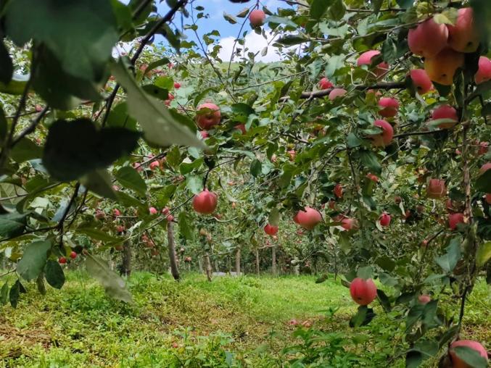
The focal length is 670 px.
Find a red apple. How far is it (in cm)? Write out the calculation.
Pixel: (428, 38)
Edge pixels: (409, 48), (447, 29)
Size in the image = √((447 - 409)² + (48 - 29)²) = 42 px
True size ≈ 7.4 cm
Distance = focal length · true size / size in the image = 670 · 7.4 / 42 = 118.0 cm
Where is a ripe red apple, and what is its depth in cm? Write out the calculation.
Pixel: (463, 32)
Edge pixels: (463, 51), (464, 8)
Size in the image = √((464 - 463)² + (51 - 8)²) = 43 px
True size ≈ 7.4 cm
Distance = focal length · true size / size in the image = 670 · 7.4 / 43 = 115.3 cm
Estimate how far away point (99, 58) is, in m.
0.603
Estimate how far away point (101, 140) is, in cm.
66.3
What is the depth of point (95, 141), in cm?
66.2
